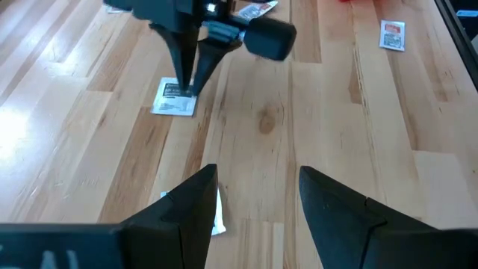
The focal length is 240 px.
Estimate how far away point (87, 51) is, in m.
0.348
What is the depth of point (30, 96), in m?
0.308
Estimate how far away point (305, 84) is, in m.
0.306
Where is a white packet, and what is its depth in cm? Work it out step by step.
Position in the image: (392, 31)
Endpoints: (380, 34), (404, 36)
Apparent span = √((404 - 380)² + (36 - 34)²) = 24 px
Actual span ≈ 3.4 cm
Distance from the camera = focal length · actual span / apparent span = 240 · 3.4 / 24 = 34.0 cm
